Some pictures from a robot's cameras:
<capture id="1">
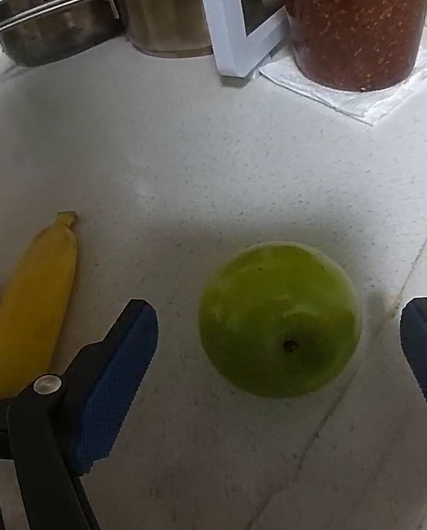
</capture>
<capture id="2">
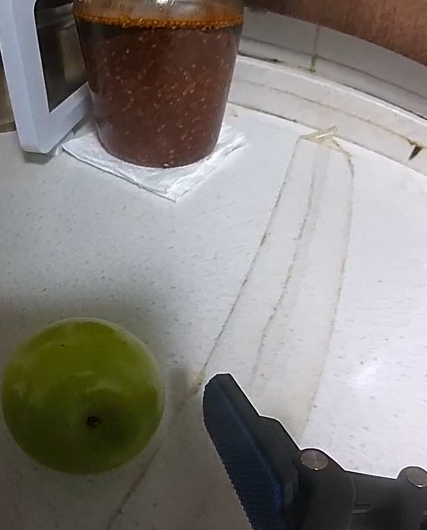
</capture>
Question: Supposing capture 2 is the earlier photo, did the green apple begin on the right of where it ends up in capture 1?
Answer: no

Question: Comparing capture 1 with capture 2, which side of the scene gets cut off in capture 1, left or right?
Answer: right

